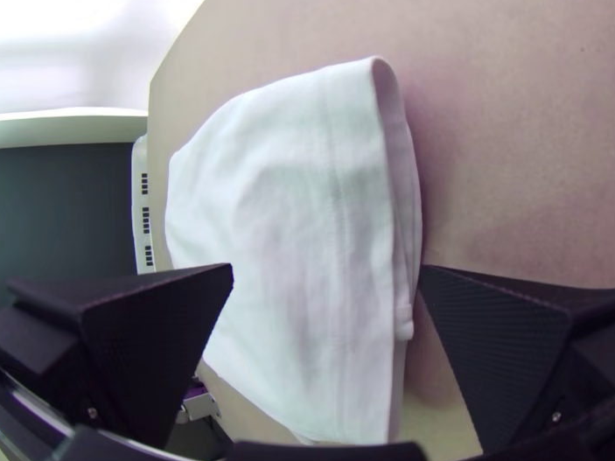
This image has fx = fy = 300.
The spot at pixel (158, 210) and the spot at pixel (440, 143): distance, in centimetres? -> roughly 56.9 centimetres
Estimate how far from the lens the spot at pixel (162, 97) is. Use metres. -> roughly 0.484 metres
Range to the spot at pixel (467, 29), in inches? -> roughly 3.6 inches
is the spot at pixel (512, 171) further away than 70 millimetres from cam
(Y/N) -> Y
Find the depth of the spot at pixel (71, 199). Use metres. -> roughly 1.200 metres
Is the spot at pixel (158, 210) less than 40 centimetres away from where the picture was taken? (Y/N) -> N
